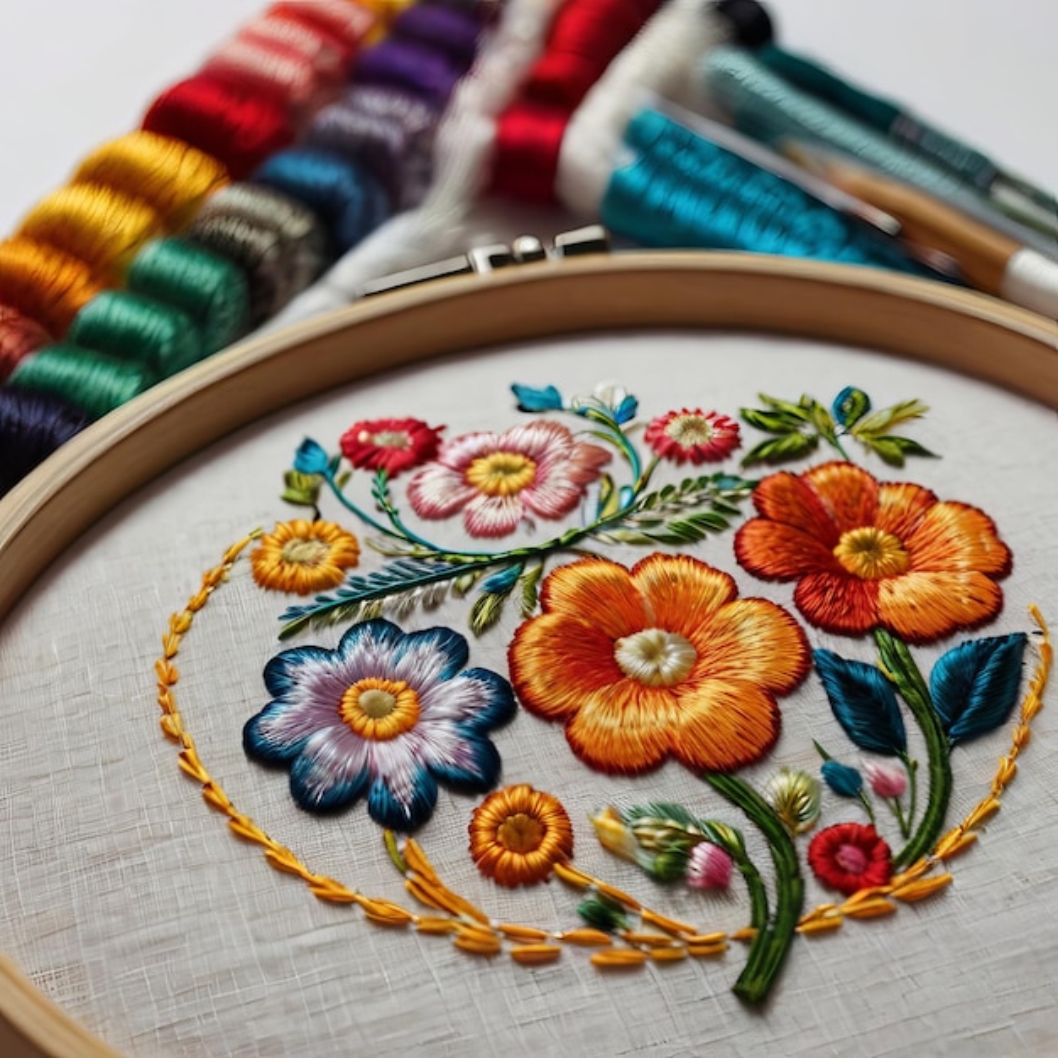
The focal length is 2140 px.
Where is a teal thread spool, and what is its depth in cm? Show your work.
Pixel: (727, 201)
Opposite edges: (616, 171), (923, 269)
Apparent size = √((923 - 616)² + (269 - 171)²) = 322 px
Actual size ≈ 5.8 cm
Depth = focal length × actual size / apparent size = 2140 × 5.8 / 322 = 38.5 cm
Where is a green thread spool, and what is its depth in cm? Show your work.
Pixel: (81, 377)
Opposite edges: (16, 369), (147, 386)
Apparent size = √((147 - 16)² + (386 - 369)²) = 132 px
Actual size ≈ 2.1 cm
Depth = focal length × actual size / apparent size = 2140 × 2.1 / 132 = 34.0 cm
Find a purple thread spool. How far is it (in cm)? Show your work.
Pixel: (408, 70)
Opposite edges: (360, 58), (457, 80)
Apparent size = √((457 - 360)² + (80 - 58)²) = 99 px
Actual size ≈ 1.9 cm
Depth = focal length × actual size / apparent size = 2140 × 1.9 / 99 = 41.1 cm
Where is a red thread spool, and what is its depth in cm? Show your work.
Pixel: (222, 120)
Opposite edges: (152, 103), (293, 139)
Apparent size = √((293 - 152)² + (139 - 103)²) = 146 px
Actual size ≈ 2.6 cm
Depth = focal length × actual size / apparent size = 2140 × 2.6 / 146 = 38.1 cm
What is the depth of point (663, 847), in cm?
28.4
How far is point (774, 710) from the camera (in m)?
0.29
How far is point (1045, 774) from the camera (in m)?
0.29
